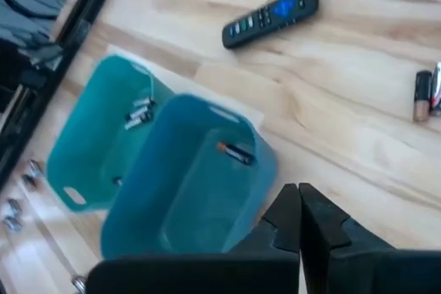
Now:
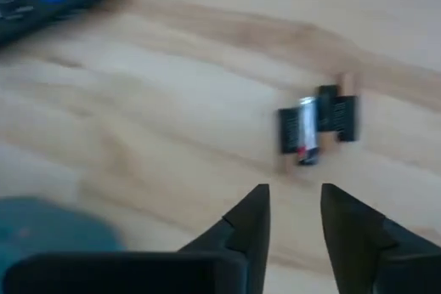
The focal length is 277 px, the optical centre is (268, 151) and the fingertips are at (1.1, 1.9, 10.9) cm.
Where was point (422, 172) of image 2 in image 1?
out of view
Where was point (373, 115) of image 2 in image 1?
out of view
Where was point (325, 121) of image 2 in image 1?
out of view
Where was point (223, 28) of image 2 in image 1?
[383, 27]
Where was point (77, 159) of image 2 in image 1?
[265, 106]
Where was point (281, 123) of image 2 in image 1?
[418, 80]
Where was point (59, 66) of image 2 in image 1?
[269, 54]
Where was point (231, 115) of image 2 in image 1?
[380, 81]
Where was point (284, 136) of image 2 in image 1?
[419, 89]
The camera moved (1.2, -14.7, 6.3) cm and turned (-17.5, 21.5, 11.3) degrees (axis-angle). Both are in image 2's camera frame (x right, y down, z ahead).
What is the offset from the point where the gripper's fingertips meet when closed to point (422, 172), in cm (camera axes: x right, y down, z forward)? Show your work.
Match in image 1: out of view, so can't triangulate
Depth ≈ 20.1 cm
Right of the camera = (x − centre x) × depth ÷ focal length = (422 − 268) × 20.1 ÷ 277 = 11.2 cm
Down from the camera = (y − centre y) × depth ÷ focal length = (172 − 151) × 20.1 ÷ 277 = 1.5 cm
From the fingertips = (right, down, depth) − fingertips = (11.2, 1.5, 20.1) − (1.1, 1.9, 10.9) = (10.1, -0.4, 9.2) cm
Would the fingertips close on that exact spot? no
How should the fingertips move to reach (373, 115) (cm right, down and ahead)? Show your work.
Match in image 1: out of view, so can't triangulate
Depth ≈ 20.0 cm
Right of the camera = (x − centre x) × depth ÷ focal length = (373 − 268) × 20.0 ÷ 277 = 7.6 cm
Down from the camera = (y − centre y) × depth ÷ focal length = (115 − 151) × 20.0 ÷ 277 = -2.6 cm
From the fingertips = (right, down, depth) − fingertips = (7.6, -2.6, 20.0) − (1.1, 1.9, 10.9) = (6.5, -4.5, 9.1) cm
Would the fingertips close on that exact spot? no
